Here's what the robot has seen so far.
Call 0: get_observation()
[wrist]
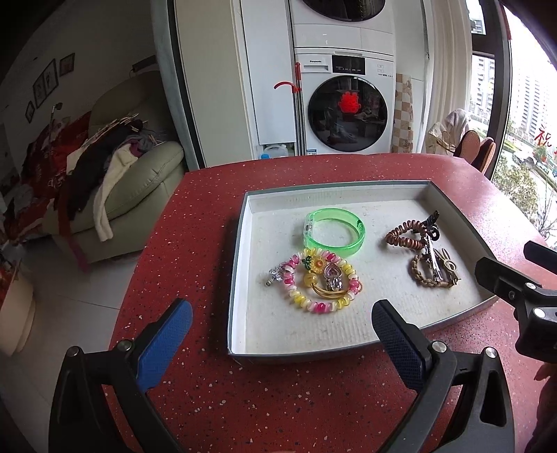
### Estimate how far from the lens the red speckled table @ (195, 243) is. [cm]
27.6

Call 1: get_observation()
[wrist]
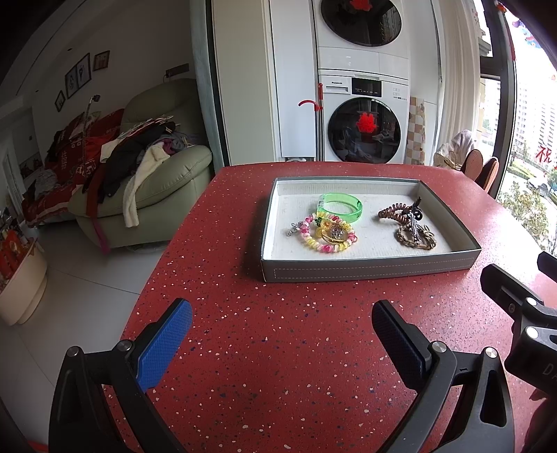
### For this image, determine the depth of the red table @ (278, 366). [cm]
16.1

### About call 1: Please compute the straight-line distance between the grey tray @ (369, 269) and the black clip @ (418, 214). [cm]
17.1

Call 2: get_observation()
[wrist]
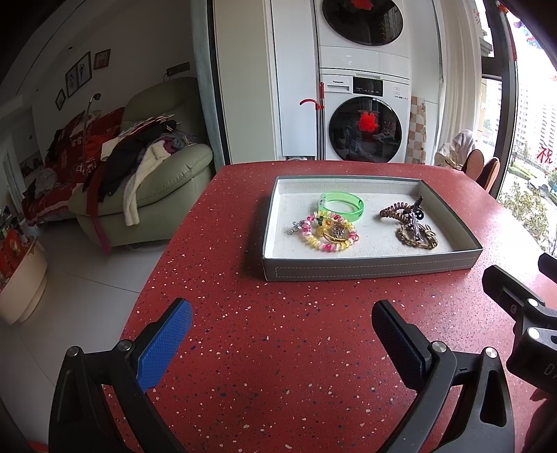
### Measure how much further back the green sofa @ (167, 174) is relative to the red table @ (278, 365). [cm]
68.0

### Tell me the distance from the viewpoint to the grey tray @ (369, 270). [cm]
21.4

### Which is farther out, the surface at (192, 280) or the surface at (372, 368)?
surface at (192, 280)

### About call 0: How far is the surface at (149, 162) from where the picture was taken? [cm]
74.4

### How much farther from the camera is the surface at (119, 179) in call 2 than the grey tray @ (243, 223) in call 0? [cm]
58.7

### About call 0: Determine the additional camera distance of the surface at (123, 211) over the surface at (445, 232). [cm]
50.9

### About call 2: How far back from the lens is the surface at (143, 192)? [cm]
84.9

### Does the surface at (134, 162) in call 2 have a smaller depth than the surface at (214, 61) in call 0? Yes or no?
No

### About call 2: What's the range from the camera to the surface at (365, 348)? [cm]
16.4

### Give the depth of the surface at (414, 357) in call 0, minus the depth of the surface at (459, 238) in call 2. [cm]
-18.3

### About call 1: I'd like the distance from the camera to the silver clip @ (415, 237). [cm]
25.8

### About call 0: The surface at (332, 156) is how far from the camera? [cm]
43.3

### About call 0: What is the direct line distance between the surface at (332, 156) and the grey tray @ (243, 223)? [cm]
28.6

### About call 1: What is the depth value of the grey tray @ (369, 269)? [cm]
21.4

